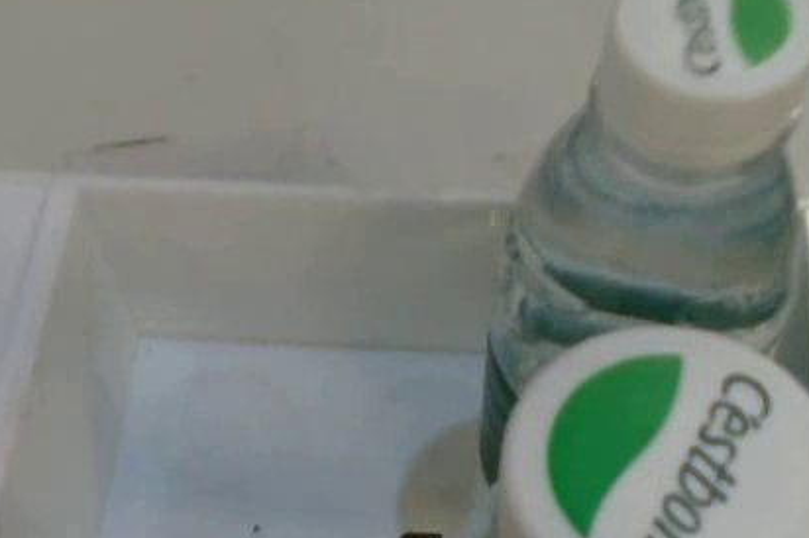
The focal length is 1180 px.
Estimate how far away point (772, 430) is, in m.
0.126
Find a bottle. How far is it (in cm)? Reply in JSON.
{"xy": [654, 215], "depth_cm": 20.4}
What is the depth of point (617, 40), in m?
0.182
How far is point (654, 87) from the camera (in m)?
0.179
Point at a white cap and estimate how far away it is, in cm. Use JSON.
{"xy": [711, 40], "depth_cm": 17.9}
